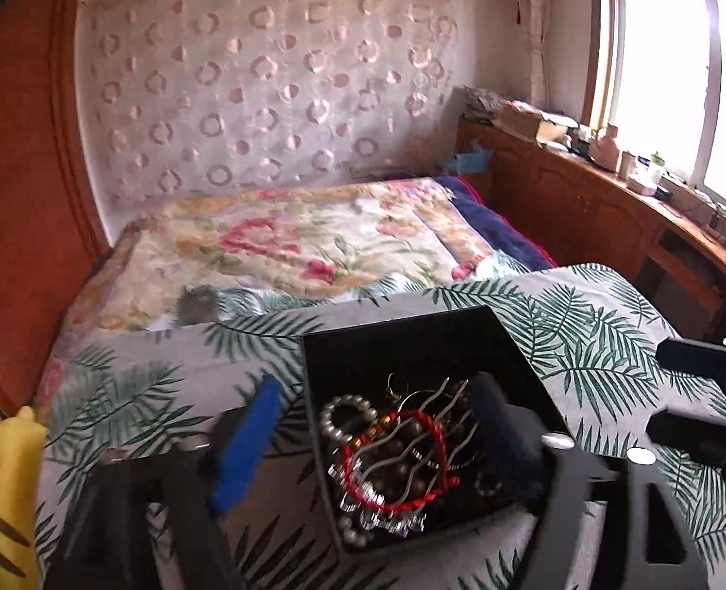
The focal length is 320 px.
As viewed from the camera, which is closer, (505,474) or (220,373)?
(505,474)

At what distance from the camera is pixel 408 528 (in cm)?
12.8

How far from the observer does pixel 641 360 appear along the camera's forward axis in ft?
0.74

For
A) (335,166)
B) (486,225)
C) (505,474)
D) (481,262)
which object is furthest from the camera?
(335,166)

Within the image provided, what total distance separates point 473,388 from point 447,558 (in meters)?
0.12

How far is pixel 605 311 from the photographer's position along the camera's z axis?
0.28m

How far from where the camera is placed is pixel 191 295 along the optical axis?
27.59 inches

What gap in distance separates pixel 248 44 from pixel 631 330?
198.4 cm

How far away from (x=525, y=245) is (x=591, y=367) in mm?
818

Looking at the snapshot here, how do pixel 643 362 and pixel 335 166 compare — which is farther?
pixel 335 166

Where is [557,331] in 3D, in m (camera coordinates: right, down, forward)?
(0.186, 0.035, 0.261)

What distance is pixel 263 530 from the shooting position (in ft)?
0.45

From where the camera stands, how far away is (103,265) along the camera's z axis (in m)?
0.78

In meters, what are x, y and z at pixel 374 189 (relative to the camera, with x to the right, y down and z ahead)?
(0.045, -0.441, 1.270)

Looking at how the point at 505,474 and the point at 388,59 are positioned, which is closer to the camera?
the point at 505,474

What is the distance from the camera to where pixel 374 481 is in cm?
14.6

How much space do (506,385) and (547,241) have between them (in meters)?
1.52

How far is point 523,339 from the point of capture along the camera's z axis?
10.05 inches

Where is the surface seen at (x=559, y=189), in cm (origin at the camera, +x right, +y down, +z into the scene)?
(94.3, -51.4, 125.2)

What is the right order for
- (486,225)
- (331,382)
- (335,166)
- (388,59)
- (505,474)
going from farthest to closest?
(335,166) → (388,59) → (486,225) → (331,382) → (505,474)

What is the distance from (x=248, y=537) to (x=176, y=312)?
0.65 metres

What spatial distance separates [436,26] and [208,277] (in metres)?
1.93

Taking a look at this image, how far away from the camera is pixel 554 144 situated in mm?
1295
